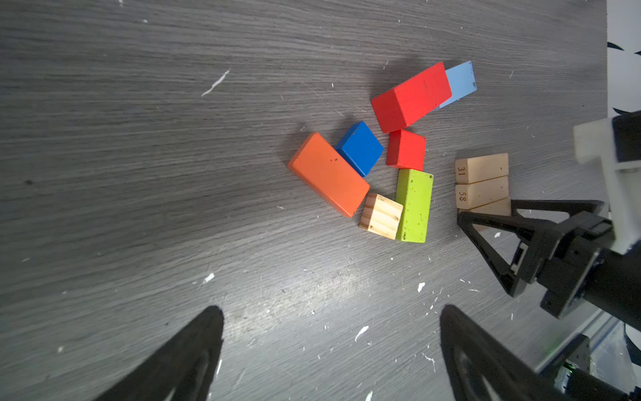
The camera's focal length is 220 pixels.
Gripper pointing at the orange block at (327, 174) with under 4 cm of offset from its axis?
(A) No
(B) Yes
B
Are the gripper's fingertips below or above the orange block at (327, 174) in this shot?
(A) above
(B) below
B
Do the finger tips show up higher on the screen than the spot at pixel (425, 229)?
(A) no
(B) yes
A
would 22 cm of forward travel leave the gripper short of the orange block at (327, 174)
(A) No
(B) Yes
A
